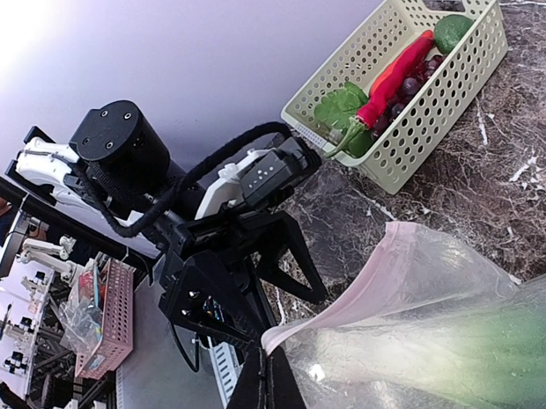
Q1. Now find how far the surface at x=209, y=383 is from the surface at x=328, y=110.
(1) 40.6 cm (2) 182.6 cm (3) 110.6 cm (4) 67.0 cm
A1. (1) 40.6 cm

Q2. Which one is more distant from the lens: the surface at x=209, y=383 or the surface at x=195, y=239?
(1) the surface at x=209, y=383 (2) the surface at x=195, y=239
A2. (1) the surface at x=209, y=383

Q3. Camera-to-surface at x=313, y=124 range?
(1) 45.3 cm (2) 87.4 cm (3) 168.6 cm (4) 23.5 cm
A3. (1) 45.3 cm

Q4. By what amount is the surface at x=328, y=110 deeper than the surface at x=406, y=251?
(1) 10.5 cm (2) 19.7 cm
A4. (2) 19.7 cm

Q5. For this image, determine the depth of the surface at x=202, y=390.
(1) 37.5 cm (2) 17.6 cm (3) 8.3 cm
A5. (1) 37.5 cm

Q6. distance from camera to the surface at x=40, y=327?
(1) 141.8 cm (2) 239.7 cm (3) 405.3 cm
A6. (2) 239.7 cm

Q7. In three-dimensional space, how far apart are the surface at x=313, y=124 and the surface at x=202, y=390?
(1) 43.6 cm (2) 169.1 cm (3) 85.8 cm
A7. (1) 43.6 cm

